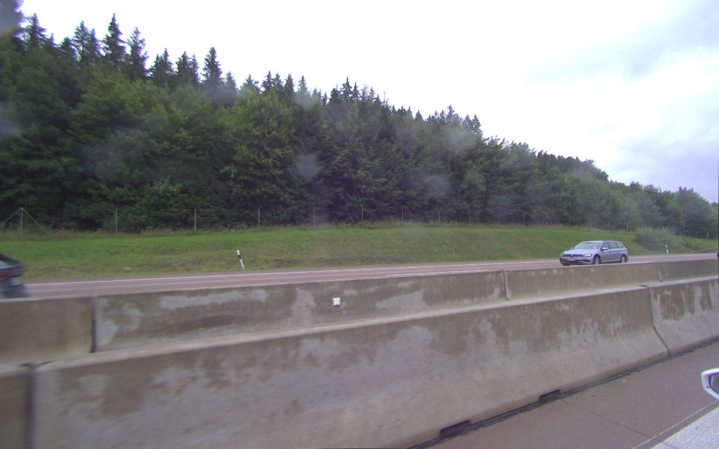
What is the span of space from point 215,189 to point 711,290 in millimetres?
32674

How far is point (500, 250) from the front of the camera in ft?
120

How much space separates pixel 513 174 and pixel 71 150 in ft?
158

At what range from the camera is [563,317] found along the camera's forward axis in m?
3.79

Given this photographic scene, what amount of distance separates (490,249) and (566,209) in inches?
1183

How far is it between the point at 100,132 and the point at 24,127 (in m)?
4.30

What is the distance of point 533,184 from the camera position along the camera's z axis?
50.4 metres

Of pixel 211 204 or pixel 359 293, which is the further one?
pixel 211 204

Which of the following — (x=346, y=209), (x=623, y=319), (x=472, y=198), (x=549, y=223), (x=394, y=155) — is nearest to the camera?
(x=623, y=319)

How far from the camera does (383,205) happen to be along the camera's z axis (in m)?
40.8

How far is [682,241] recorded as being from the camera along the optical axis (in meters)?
60.2

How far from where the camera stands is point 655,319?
483 centimetres

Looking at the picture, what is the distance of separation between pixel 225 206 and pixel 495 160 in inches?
1340

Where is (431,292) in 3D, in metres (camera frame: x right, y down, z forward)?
(1.09, 0.98, 5.81)

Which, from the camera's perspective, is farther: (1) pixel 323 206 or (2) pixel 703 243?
(2) pixel 703 243

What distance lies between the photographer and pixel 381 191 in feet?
133

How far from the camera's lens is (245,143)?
32707 mm

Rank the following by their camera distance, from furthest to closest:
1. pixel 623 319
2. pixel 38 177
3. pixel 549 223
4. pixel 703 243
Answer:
pixel 703 243 > pixel 549 223 > pixel 38 177 > pixel 623 319

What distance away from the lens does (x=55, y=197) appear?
2719cm

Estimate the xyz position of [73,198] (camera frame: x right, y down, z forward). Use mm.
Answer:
(-21505, -2066, 27507)

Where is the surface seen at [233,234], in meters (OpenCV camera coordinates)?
(-9.63, 0.51, 27.56)

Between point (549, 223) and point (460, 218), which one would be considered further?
point (549, 223)

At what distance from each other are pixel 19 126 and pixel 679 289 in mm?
34829
